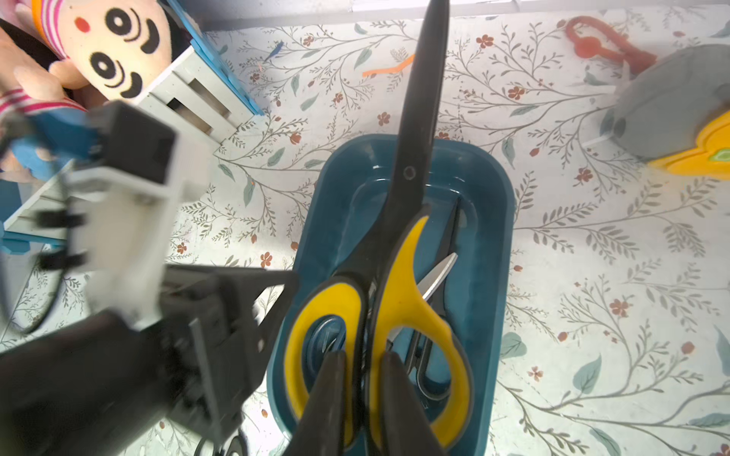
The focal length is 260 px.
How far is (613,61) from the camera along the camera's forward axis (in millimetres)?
265

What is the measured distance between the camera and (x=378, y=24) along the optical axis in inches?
13.81

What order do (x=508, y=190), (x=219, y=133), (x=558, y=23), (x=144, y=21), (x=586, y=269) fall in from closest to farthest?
(x=508, y=190)
(x=586, y=269)
(x=144, y=21)
(x=558, y=23)
(x=219, y=133)

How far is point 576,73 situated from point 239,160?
0.413 metres

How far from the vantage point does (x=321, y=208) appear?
0.796 feet

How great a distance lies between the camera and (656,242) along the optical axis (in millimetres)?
222

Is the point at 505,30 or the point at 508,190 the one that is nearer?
the point at 508,190

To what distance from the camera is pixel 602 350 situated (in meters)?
0.214

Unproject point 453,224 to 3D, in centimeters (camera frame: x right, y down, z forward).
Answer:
(9.4, 0.1, 26.2)

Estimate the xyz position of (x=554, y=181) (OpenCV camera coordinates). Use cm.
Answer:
(19.1, -3.8, 25.2)

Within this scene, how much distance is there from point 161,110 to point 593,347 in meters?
0.486

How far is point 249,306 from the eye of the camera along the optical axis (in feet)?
0.454

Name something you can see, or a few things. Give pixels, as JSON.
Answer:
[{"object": "yellow-and-black-handled scissors", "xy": [399, 244]}]

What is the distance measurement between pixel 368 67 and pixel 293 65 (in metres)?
0.114

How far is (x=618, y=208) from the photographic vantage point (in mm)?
235

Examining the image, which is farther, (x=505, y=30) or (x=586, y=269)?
(x=505, y=30)

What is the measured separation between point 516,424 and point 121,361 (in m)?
0.276

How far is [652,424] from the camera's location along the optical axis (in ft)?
0.644
